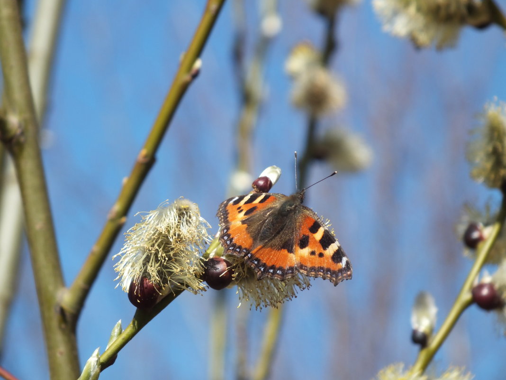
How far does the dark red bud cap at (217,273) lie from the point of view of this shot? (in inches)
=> Close to 12.6 inches.
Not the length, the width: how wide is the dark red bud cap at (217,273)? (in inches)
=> I'd estimate 0.4 inches.
